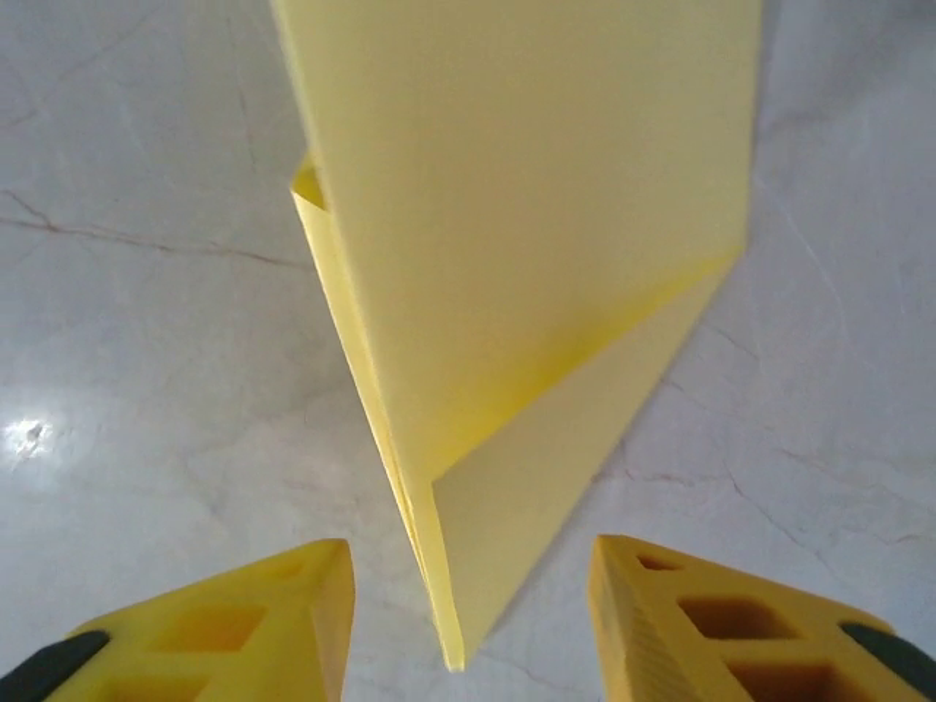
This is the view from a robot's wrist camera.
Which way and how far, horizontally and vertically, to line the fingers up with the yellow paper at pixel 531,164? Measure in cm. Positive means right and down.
[1.1, -5.7]
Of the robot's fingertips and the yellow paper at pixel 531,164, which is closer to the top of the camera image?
the yellow paper at pixel 531,164
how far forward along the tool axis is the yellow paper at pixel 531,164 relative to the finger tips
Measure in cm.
4.1
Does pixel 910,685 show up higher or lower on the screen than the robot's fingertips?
lower
